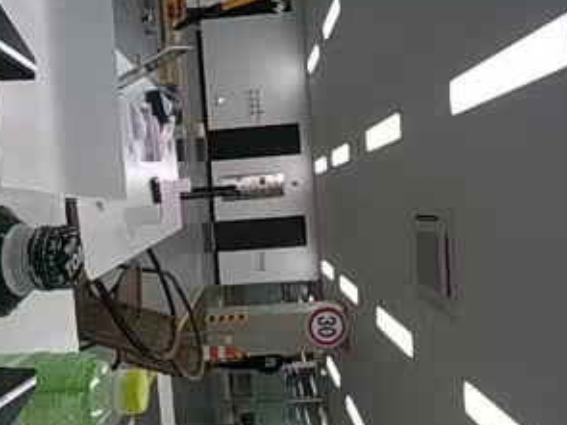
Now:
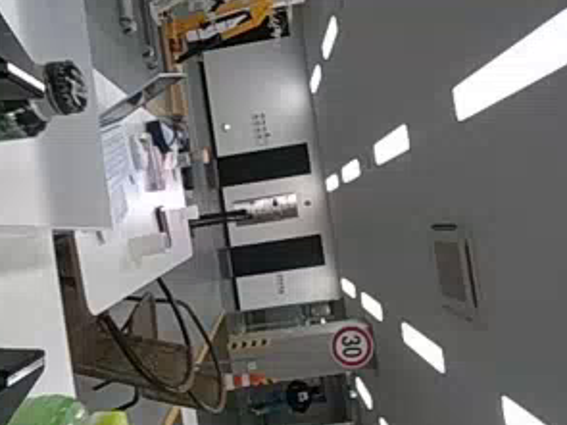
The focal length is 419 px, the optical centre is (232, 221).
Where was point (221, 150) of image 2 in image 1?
[213, 124]
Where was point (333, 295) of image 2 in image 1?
[312, 275]
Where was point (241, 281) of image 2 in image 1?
[222, 256]
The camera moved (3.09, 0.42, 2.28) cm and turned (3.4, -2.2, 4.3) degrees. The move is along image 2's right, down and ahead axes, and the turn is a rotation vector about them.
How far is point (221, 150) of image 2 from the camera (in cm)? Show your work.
Same point in image 1: (213, 124)
Lens distortion: small
Corrected for the turn = (213, 124) rotated by (-3.4, 2.2, -4.3) degrees = (223, 151)
Disparity in x = 223 - 221 = 2 px, too small to triangulate
Depth: about 722.3 cm
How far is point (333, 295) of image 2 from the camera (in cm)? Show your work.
Same point in image 1: (312, 275)
Lens distortion: small
Corrected for the turn = (312, 275) rotated by (-3.4, 2.2, -4.3) degrees = (334, 294)
Disparity in x = 334 - 333 = 1 px, too small to triangulate
Depth: about 755.8 cm
